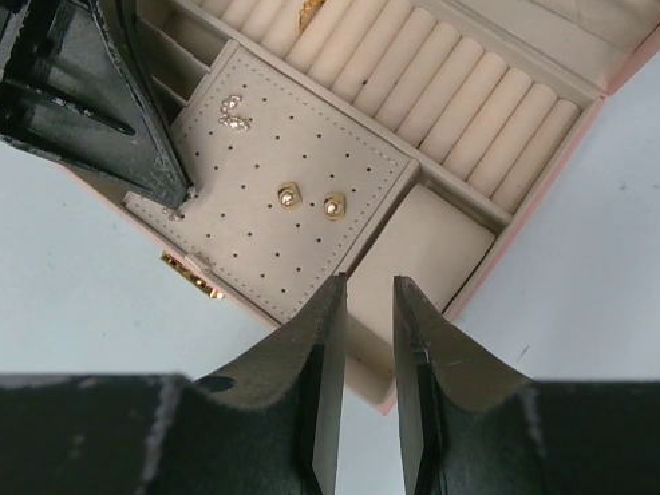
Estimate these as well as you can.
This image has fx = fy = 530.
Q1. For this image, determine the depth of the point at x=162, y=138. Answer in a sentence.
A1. The range from the camera to the point at x=162, y=138 is 8.9 inches.

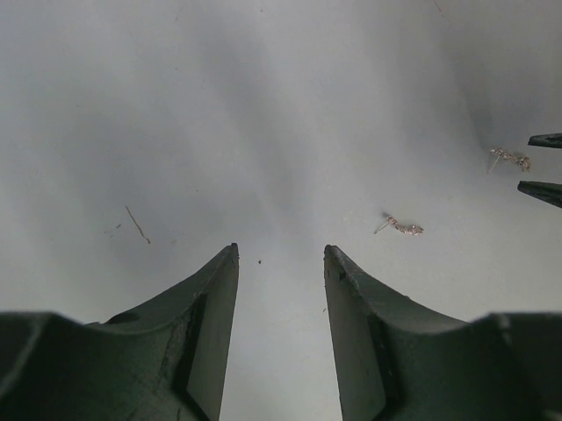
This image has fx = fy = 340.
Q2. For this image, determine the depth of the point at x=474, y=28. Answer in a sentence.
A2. The range from the camera to the point at x=474, y=28 is 7.3 inches.

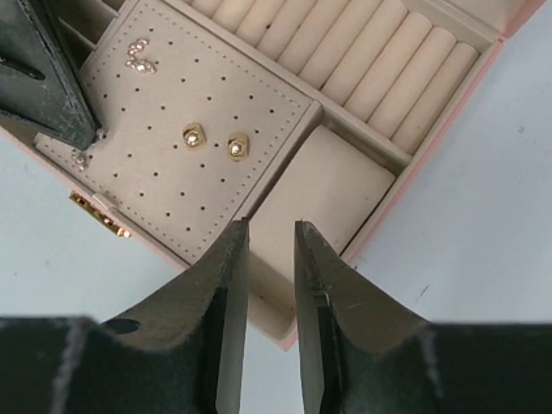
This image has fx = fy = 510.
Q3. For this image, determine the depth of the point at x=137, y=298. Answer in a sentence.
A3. The range from the camera to the point at x=137, y=298 is 12.8 inches.

